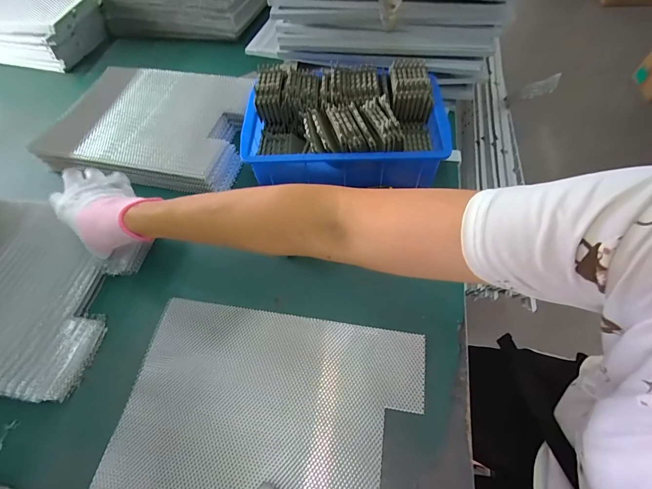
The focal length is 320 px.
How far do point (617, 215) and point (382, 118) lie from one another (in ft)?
1.065

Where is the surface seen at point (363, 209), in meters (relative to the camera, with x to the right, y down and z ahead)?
(0.032, -0.029, 0.273)

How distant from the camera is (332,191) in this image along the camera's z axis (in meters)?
0.290

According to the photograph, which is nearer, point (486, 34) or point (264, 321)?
point (264, 321)

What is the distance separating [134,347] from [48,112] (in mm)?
593

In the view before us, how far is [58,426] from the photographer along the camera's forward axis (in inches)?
14.24

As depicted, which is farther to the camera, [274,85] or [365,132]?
[274,85]

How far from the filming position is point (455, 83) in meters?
0.555

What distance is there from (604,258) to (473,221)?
0.238ft

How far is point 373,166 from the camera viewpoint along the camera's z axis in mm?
453

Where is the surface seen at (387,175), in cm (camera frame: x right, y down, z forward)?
(8.9, -9.9, 46.7)

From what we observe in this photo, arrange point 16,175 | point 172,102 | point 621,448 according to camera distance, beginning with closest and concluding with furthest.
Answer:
point 621,448 < point 172,102 < point 16,175

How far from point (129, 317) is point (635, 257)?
1.657 feet

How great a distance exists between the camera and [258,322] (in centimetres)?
41.7

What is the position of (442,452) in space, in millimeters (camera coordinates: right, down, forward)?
(120, 214, 333)

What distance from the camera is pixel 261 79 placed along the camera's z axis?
50.9cm

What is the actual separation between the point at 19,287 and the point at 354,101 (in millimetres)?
521

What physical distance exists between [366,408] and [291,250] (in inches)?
7.87

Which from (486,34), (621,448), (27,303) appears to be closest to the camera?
(621,448)

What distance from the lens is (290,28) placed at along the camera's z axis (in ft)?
1.702

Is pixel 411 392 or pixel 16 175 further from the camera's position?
pixel 16 175

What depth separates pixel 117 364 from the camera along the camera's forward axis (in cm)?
40.8

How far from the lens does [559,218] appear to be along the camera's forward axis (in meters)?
0.189
